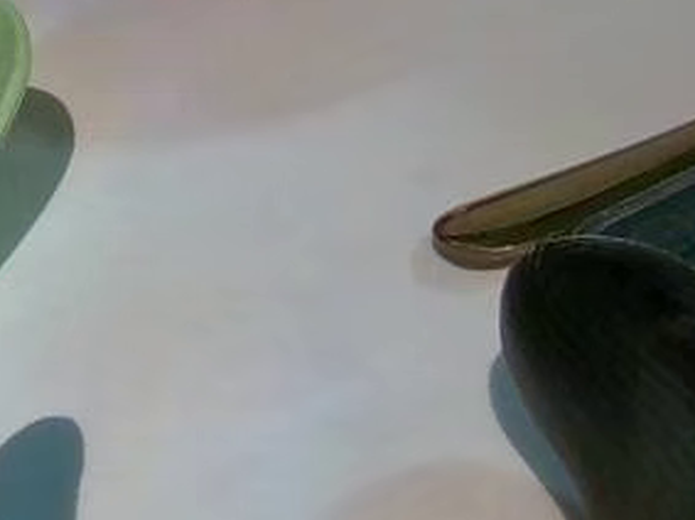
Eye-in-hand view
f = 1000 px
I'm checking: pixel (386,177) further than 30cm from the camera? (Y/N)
N

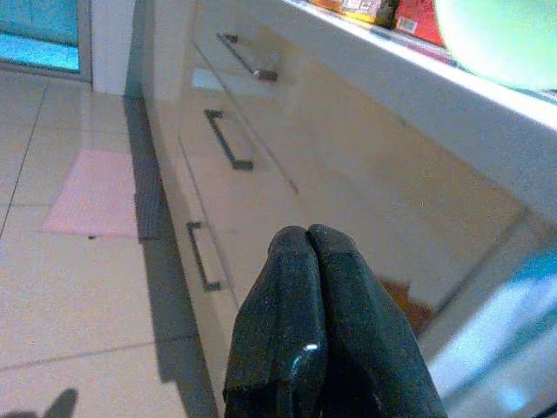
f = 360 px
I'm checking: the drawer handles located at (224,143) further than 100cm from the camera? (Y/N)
N

